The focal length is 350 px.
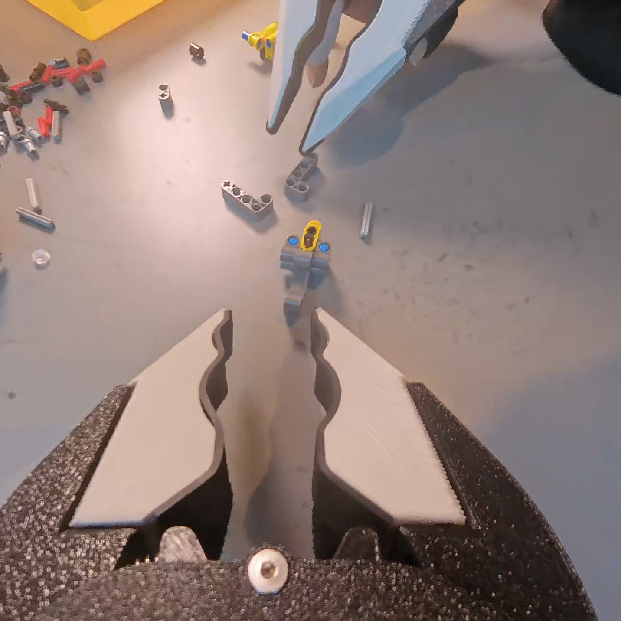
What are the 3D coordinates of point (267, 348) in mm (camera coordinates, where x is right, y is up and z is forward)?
(-22, -21, 171)

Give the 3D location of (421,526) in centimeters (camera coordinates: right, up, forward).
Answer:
(2.0, -3.9, 6.0)

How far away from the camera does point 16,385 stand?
0.150 m

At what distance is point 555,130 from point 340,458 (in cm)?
28.0

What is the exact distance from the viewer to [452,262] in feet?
0.669

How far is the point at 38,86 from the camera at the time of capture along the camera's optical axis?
0.804 feet

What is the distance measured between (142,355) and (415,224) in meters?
0.166

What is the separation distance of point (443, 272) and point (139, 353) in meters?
0.164

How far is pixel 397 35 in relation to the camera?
18.7 centimetres

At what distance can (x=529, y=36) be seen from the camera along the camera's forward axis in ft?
1.007

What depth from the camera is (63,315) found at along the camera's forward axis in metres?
0.170

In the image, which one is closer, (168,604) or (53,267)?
(168,604)

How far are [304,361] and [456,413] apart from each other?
7.4 cm

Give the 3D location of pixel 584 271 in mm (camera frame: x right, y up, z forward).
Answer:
(145, 17, 207)

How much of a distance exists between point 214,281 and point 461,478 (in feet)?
0.494

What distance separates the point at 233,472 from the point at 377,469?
0.309 ft

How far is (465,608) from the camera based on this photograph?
4.6 centimetres

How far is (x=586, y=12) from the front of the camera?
0.964ft

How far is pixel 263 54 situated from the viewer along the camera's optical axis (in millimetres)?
275
